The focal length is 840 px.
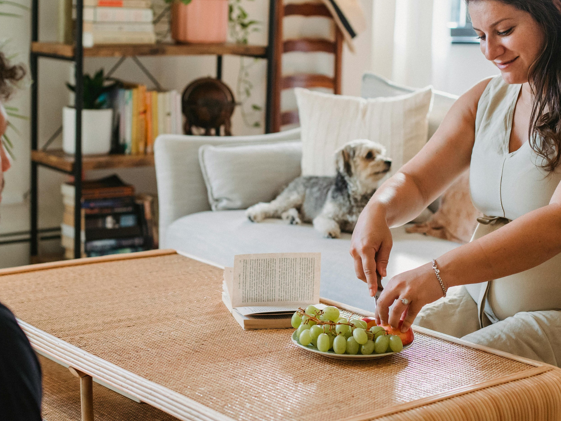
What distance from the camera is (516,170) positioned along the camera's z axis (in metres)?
1.72

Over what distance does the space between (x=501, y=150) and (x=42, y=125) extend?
256 cm

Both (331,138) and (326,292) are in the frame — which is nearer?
(326,292)

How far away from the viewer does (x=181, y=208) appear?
307cm

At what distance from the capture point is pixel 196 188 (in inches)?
122

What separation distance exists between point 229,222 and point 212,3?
1252 millimetres

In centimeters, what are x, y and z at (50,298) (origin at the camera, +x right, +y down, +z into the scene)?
(-50, 19, 184)

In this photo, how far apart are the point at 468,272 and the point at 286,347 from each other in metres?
0.35

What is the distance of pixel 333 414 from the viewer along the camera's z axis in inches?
47.4

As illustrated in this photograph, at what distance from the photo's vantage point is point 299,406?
124 centimetres

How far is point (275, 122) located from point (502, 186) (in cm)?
248

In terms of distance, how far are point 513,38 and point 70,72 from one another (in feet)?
8.56

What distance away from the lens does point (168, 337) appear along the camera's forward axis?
1.57m

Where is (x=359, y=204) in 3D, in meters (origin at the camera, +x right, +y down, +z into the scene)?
(0.27, -0.02, 2.88)

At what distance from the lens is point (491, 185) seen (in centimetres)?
179

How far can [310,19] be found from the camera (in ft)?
14.7

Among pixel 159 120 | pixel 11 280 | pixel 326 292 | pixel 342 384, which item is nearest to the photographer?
pixel 342 384

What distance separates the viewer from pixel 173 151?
306 centimetres

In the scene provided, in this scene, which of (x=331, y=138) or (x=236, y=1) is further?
(x=236, y=1)

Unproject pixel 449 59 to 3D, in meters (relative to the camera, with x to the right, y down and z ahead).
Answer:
(0.88, -0.79, 4.38)

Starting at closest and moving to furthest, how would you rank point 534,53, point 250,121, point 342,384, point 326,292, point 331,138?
point 342,384, point 534,53, point 326,292, point 331,138, point 250,121

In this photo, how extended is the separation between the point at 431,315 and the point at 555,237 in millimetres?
405
